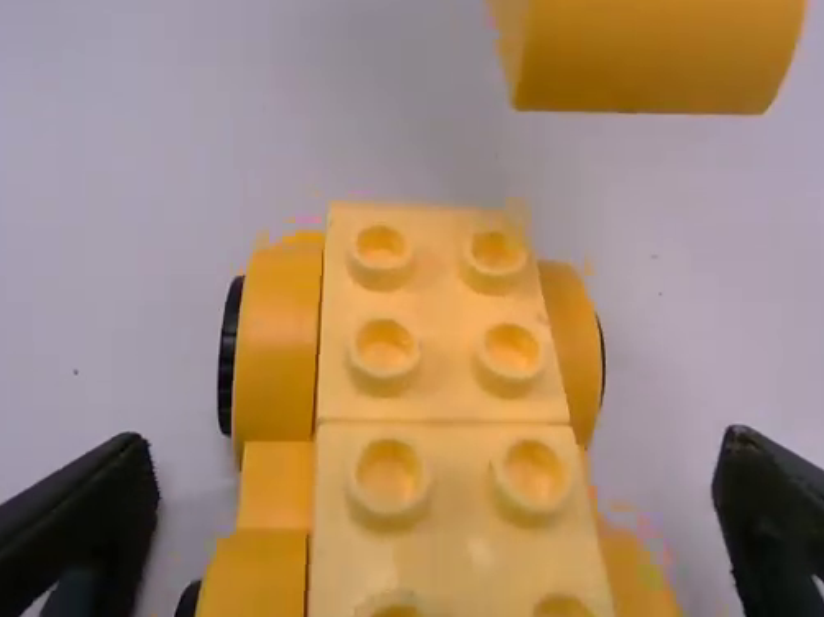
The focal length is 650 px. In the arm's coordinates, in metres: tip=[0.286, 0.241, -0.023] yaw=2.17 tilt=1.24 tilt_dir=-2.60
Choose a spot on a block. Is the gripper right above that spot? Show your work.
Block: pixel (439, 519)
Going straight down, the gripper lands at: (433, 466)
Error right in the image ≈ -0.002 m
Error up in the image ≈ -0.014 m
Image right, in the arm's axes = (cos(yaw), sin(yaw)) = (cos(2.17), sin(2.17)) = (-0.564, 0.826)
Image up, in the arm's axes = (-sin(yaw), cos(yaw)) = (-0.826, -0.564)
Move = error right * image right + error up * image up = -0.002 * (-0.564, 0.826) + (-0.014) * (-0.826, -0.564) = (0.013, 0.006) m
Target = tip + move = (0.286, 0.241) + (0.013, 0.006) = (0.299, 0.247) m
Length of the move = sqrt(0.013^2 + 0.006^2) = 0.014 m
Lined up (within 0.02 m)? 0.014 < 0.02, so yes
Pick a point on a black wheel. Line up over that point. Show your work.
Black wheel: pixel (227, 338)
Going straight down, the gripper lands at: (433, 466)
Error right in the image ≈ -0.033 m
Error up in the image ≈ 0.015 m
Image right, in the arm's axes = (cos(yaw), sin(yaw)) = (cos(2.17), sin(2.17)) = (-0.564, 0.826)
Image up, in the arm's axes = (-sin(yaw), cos(yaw)) = (-0.826, -0.564)
Move = error right * image right + error up * image up = -0.033 * (-0.564, 0.826) + 0.015 * (-0.826, -0.564) = (0.006, -0.036) m
Target = tip + move = (0.286, 0.241) + (0.006, -0.036) = (0.292, 0.205) m
Length of the move = sqrt(0.006^2 + (-0.036)^2) = 0.036 m
Lined up to begin with (within 0.02 m)? 0.036 >= 0.02, so no
